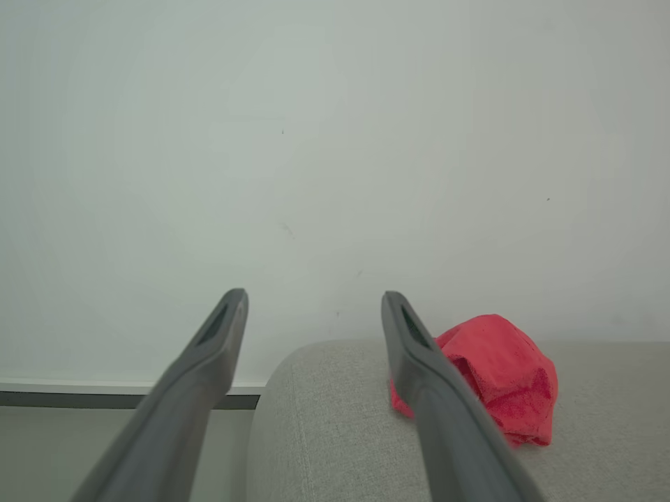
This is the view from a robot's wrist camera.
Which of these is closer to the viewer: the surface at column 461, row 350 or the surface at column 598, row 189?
The surface at column 461, row 350.
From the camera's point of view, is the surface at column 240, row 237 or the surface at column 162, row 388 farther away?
The surface at column 240, row 237.
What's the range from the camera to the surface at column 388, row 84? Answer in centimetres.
60.1 centimetres.
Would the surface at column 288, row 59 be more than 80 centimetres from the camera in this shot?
No.
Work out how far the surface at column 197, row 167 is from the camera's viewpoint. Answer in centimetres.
57.6 centimetres.
